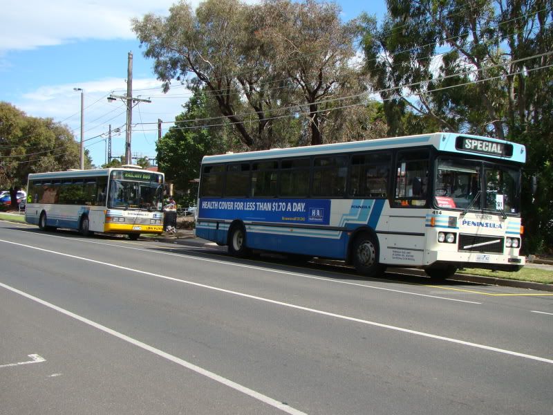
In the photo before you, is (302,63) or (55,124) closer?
(302,63)

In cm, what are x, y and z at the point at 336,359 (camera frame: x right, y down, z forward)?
(66, 167, 657)

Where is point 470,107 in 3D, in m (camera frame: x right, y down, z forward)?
(8.47, -4.37, 26.12)

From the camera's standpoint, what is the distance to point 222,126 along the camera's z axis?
31328 millimetres

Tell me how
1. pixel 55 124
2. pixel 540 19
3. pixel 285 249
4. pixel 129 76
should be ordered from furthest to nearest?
pixel 55 124 > pixel 129 76 > pixel 540 19 > pixel 285 249

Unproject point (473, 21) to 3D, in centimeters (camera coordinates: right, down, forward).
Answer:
(812, -767, 2469)

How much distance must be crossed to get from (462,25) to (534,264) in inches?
448

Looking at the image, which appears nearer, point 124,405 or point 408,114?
point 124,405

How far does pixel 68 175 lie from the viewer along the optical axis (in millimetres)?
30453

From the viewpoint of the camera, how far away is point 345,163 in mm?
15766

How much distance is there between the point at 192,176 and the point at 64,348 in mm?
51760

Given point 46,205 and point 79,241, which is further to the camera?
point 46,205

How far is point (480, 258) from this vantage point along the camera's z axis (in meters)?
13.6

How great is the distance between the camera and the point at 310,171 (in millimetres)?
16953

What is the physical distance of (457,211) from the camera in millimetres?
13359

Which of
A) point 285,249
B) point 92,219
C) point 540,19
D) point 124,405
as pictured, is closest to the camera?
point 124,405

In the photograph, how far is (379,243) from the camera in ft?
47.4

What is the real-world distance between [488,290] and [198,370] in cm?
927

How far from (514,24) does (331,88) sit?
826cm

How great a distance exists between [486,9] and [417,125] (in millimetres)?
5958

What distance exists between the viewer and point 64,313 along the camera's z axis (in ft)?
29.4

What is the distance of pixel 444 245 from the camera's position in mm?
13133

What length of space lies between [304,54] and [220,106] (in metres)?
6.27
